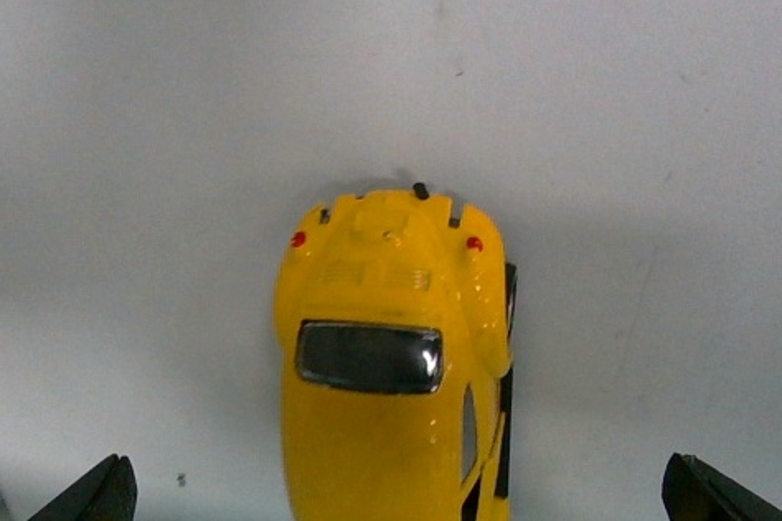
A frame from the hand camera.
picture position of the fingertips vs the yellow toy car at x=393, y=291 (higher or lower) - Lower.
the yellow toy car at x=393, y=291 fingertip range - 26 millimeters.
